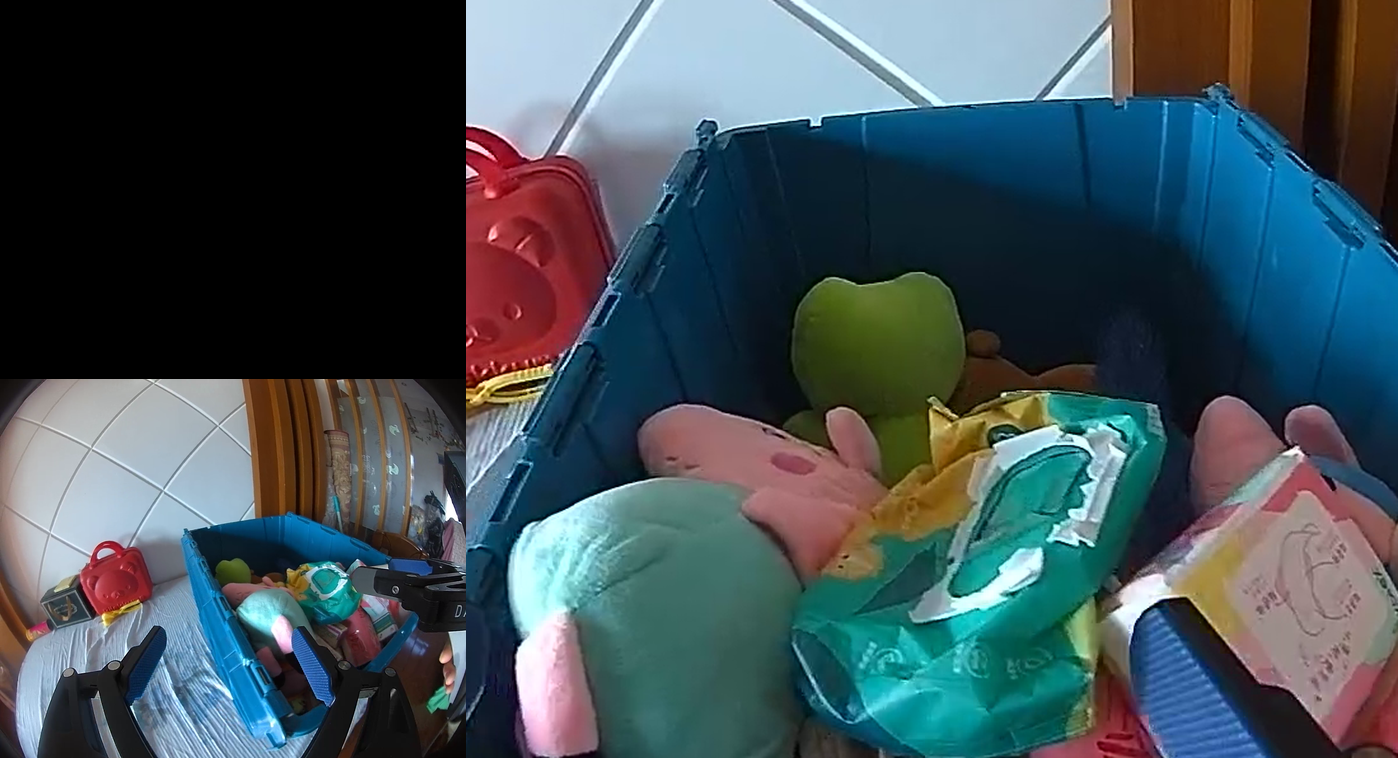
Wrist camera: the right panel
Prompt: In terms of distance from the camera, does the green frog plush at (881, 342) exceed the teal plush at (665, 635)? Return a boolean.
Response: True

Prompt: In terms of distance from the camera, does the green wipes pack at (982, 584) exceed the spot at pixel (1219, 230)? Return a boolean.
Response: False

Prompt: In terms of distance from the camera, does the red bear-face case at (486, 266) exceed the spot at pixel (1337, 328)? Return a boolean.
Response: True

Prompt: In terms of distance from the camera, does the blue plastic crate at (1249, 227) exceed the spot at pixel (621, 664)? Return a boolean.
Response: True

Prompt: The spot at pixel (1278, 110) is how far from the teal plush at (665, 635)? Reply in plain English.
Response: The direct distance between the teal plush at (665, 635) and the spot at pixel (1278, 110) works out to 82 centimeters.

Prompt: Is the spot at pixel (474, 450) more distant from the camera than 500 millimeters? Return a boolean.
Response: True

